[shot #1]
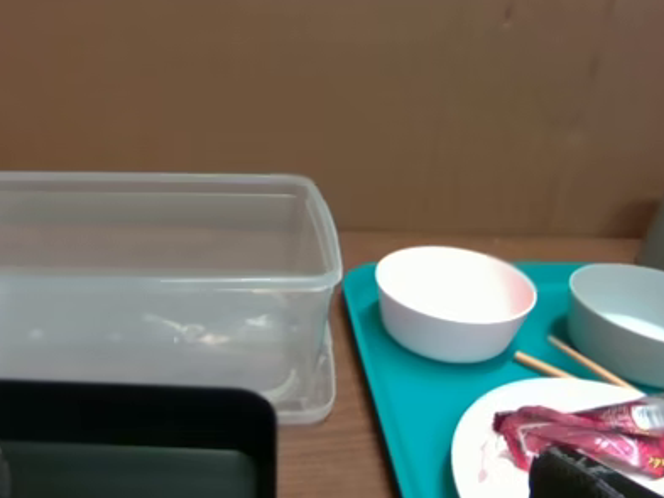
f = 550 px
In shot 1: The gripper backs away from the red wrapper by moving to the left.
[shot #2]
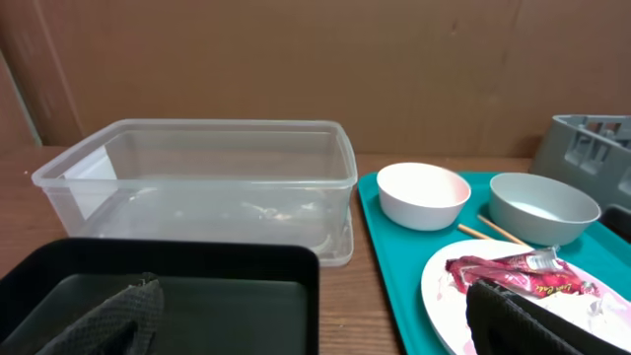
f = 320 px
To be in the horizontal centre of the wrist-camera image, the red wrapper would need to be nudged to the left.
